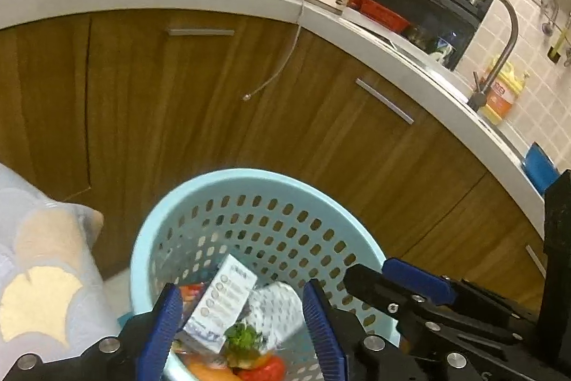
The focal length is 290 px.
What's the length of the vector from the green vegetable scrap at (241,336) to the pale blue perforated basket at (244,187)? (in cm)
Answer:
17.8 cm
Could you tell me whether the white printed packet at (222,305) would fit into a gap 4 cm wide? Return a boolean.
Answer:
false
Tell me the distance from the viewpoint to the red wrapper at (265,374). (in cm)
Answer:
34.8 cm
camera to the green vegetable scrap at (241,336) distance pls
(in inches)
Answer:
13.1 in
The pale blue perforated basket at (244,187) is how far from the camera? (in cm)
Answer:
32.8 cm
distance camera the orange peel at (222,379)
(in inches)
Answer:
12.9 in
